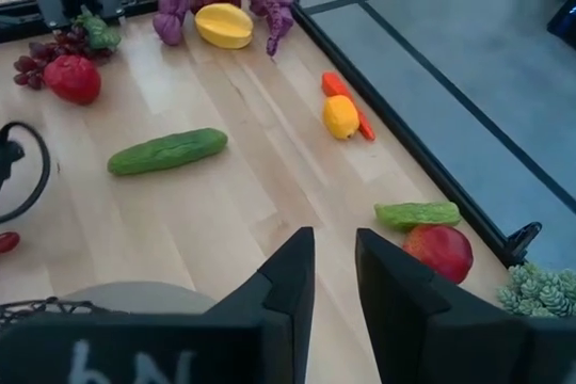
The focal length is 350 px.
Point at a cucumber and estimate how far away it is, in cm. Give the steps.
Location: (166, 153)
Edges: (107, 167), (227, 137)
Size in the image = √((227 - 107)² + (167 - 137)²) = 124 px
Actual size ≈ 16.6 cm
Depth = focal length · actual size / size in the image = 350 · 16.6 / 124 = 46.9 cm
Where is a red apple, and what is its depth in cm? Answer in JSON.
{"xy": [436, 243], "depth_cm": 41.1}
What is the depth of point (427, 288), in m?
0.07
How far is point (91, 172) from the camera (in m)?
0.48
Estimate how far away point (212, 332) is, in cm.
3.4
